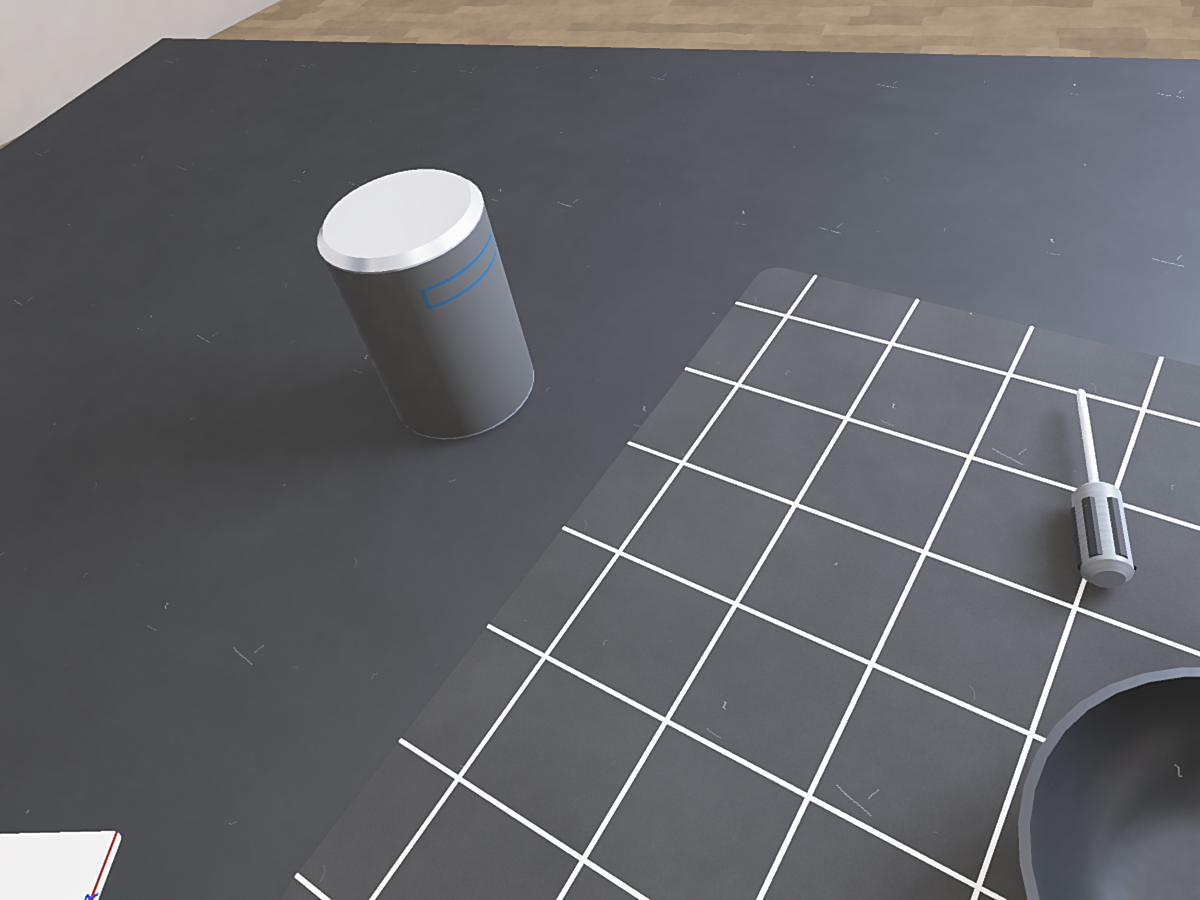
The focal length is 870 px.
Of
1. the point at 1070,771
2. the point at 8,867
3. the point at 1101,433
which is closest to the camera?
the point at 1070,771

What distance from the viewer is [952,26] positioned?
1.99 m

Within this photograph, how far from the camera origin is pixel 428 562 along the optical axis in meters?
0.39

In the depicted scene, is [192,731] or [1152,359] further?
[1152,359]

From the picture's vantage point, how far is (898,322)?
0.44 meters

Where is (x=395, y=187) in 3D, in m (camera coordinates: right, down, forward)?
(-0.091, -0.117, 0.388)

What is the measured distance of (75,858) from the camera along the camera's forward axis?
0.32 metres

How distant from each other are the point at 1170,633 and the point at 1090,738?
71mm

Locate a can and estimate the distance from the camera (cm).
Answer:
(430, 300), 36.7 cm

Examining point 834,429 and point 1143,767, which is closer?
point 1143,767

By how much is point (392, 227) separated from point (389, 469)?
0.397 ft

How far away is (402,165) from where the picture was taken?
0.63 metres

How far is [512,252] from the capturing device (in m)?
0.53

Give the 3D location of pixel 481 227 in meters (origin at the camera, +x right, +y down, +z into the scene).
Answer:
(-0.051, -0.095, 0.371)

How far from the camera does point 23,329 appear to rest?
0.56m

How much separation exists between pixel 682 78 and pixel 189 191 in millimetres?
380

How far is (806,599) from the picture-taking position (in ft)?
1.12

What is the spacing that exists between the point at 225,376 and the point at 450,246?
212mm
